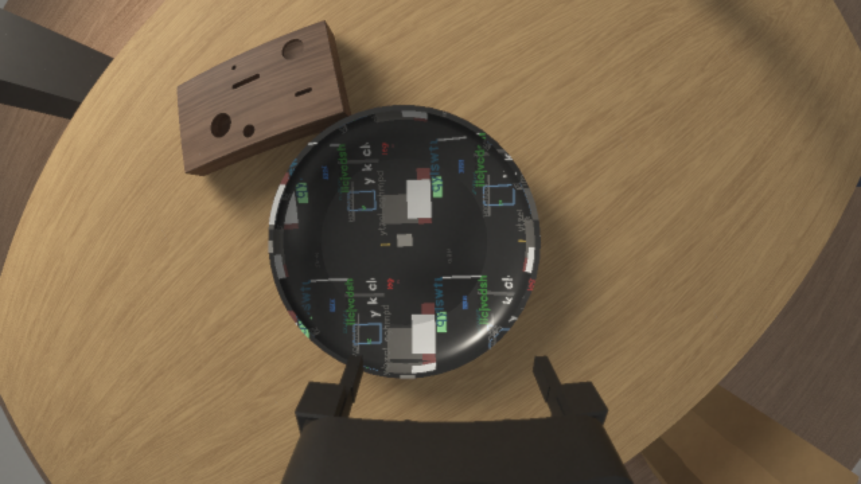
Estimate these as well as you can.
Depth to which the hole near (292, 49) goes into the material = 4 millimetres
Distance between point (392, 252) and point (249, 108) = 178 millimetres
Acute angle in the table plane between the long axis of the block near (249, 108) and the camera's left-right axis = 14 deg
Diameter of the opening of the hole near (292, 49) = 21 millimetres
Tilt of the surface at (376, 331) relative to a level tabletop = 21 deg
